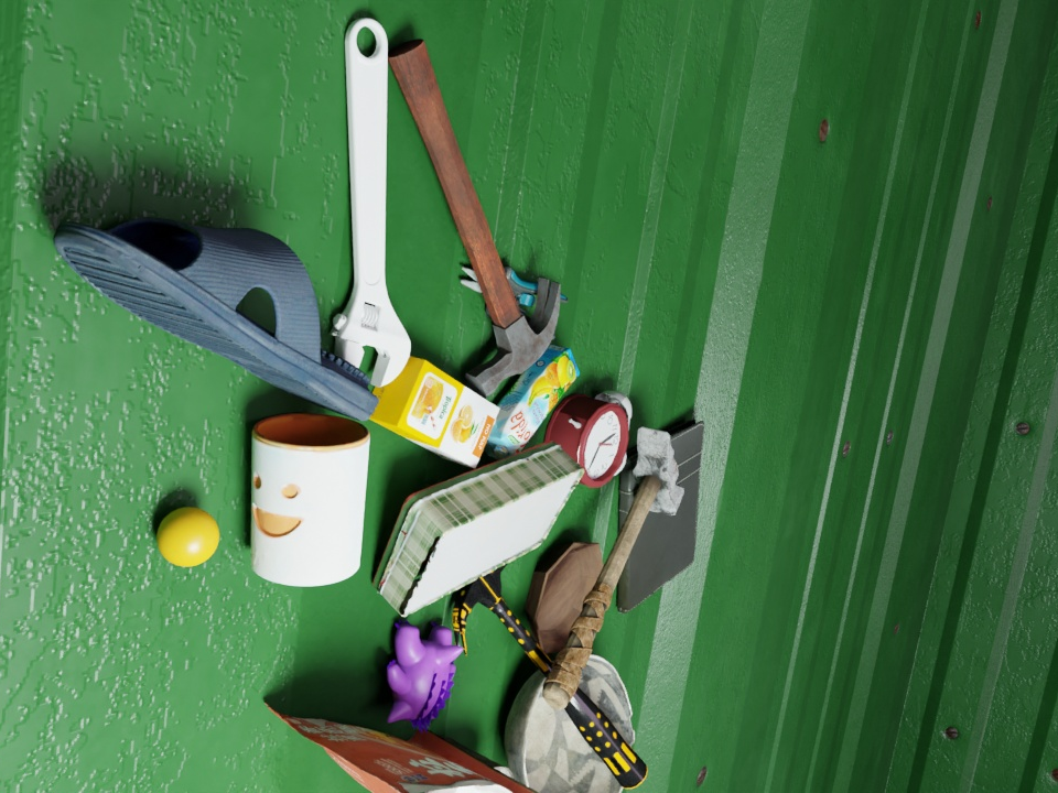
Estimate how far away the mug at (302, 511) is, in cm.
73.5
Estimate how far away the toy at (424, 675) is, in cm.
91.4
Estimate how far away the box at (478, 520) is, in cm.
91.0
